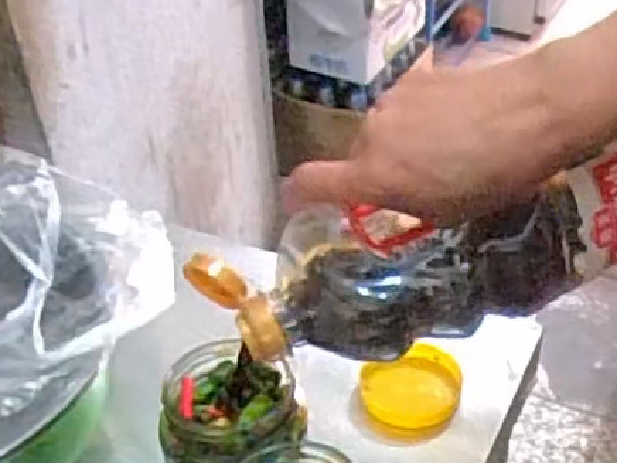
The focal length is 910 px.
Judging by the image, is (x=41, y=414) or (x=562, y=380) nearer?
(x=41, y=414)

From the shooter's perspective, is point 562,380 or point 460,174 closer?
point 460,174

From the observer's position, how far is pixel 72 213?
63.1 centimetres

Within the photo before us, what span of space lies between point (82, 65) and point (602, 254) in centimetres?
71.9

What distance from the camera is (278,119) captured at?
6.767 feet

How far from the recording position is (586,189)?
1.456ft

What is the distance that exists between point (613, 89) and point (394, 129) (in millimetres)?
100

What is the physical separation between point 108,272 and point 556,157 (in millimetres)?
302

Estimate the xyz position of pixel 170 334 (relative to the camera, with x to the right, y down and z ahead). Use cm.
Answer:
(-9.2, 7.2, 65.2)

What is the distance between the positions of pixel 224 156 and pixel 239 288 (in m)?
1.201

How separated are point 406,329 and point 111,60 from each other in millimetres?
739

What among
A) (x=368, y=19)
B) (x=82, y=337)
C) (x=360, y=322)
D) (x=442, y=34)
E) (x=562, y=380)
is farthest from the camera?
(x=442, y=34)

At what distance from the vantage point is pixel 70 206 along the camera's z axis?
2.080 ft

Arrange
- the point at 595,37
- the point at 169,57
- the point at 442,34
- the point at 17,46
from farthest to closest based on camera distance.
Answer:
the point at 442,34
the point at 169,57
the point at 17,46
the point at 595,37

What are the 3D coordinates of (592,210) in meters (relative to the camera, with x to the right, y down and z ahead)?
(0.142, -0.012, 0.446)

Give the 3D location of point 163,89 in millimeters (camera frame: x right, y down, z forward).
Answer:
(-182, -183, 1289)

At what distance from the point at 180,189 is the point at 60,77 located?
39.7 centimetres

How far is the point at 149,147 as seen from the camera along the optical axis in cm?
123.3

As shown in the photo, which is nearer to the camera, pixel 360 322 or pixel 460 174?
pixel 460 174

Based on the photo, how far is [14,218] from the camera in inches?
23.61

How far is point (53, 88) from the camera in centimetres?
97.2

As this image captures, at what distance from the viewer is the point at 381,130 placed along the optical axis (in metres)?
0.423

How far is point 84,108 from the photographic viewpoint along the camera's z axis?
104.3 centimetres
